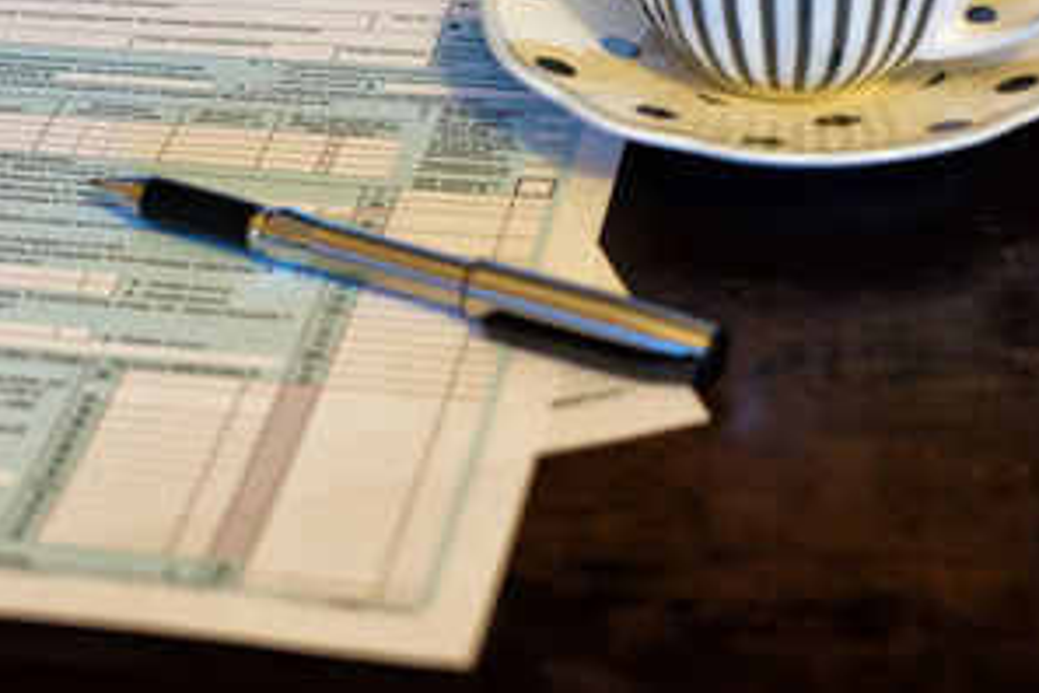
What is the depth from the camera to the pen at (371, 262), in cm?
85.9
